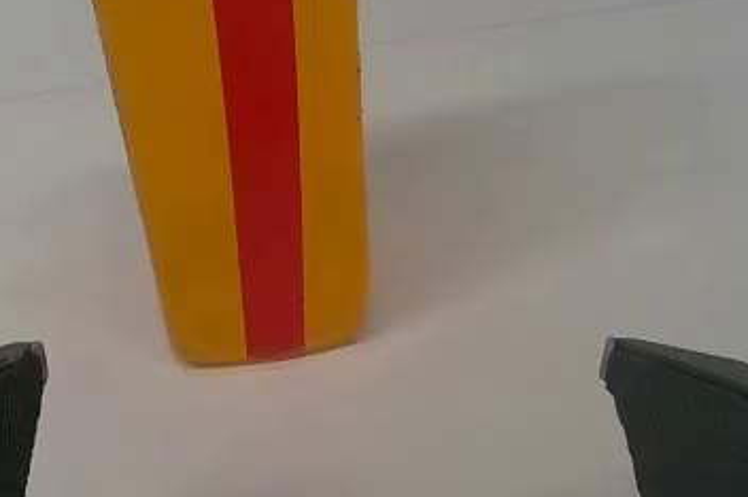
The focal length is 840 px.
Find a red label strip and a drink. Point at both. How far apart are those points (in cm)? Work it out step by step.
Red label strip: at (258, 81), depth ≈ 13.9 cm
Drink: at (222, 145), depth ≈ 14.3 cm
Difference in the image plane ≈ 1.2 cm
Depth difference = 14.3 − 13.9 = 0.4 cm
Total distance = √(difference in the image plane² + depth difference²) = √(1.2² + 0.4²) = 1.3 cm
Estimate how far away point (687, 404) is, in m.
0.084
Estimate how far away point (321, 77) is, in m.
0.140
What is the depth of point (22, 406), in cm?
9.3
